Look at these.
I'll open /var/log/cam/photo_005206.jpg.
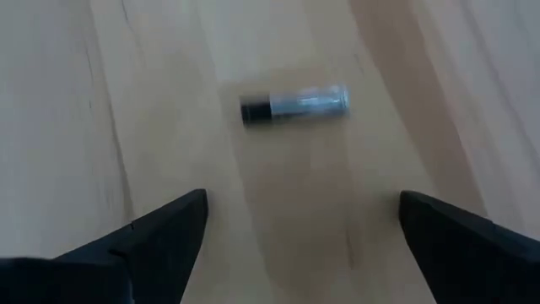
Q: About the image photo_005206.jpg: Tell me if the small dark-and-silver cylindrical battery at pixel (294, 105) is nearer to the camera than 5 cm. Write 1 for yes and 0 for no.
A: 0
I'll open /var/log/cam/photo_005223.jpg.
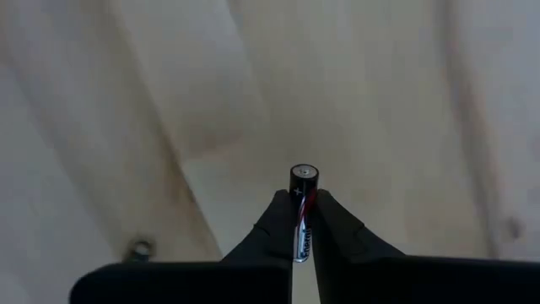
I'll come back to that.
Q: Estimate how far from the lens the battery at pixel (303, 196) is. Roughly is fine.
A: around 9 cm
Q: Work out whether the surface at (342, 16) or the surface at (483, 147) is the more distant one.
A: the surface at (483, 147)
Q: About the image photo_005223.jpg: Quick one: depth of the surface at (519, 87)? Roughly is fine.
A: around 13 cm
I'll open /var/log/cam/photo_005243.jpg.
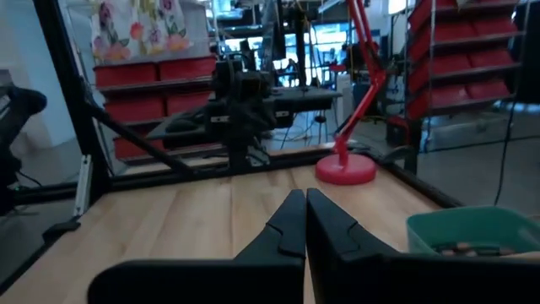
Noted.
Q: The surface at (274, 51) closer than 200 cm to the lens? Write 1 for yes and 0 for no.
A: 1
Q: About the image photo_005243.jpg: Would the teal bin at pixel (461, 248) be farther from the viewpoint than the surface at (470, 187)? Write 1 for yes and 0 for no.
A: 0
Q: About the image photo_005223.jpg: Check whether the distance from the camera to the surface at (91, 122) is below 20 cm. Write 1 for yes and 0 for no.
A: 1
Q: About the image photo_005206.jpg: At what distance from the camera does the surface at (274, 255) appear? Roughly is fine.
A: around 11 cm
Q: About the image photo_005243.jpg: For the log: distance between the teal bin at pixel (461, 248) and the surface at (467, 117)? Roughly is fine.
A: around 377 cm
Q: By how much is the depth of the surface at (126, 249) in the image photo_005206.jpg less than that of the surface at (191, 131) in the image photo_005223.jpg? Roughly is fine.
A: 5 cm
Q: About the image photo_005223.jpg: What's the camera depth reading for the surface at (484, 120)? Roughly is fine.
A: around 13 cm
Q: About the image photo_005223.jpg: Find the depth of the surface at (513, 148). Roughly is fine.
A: around 13 cm
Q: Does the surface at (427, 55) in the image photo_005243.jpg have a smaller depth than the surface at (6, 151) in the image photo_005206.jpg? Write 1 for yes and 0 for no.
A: 0
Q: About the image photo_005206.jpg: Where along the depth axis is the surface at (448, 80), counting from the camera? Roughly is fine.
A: around 12 cm
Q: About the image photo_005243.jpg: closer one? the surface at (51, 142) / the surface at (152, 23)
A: the surface at (152, 23)
